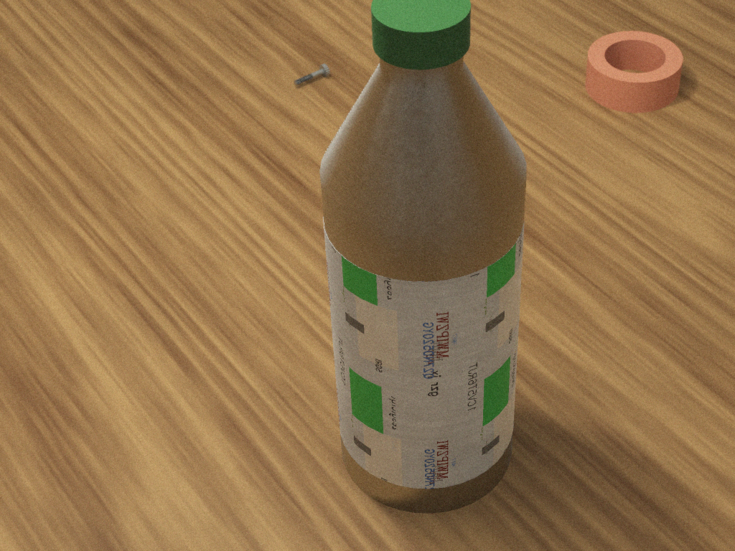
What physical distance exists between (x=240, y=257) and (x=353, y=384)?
0.162 metres

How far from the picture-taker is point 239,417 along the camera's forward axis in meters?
0.550

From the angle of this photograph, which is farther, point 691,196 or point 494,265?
point 691,196

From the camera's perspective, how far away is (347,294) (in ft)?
1.479

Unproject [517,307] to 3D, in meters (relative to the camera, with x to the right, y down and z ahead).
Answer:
(0.053, 0.011, 0.470)

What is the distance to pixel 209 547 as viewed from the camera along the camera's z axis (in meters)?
0.503

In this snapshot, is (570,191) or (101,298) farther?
(570,191)

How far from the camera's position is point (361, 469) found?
0.511 metres

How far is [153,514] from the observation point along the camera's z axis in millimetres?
515

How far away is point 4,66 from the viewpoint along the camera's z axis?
755mm

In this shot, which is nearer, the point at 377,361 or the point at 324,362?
the point at 377,361

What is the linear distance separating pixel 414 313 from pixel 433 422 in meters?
0.054

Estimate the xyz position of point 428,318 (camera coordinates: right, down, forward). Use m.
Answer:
(0.020, 0.014, 0.440)

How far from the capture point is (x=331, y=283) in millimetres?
460

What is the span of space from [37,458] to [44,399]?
0.032 m

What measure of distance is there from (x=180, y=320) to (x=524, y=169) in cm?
21.6

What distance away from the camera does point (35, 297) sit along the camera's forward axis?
610mm
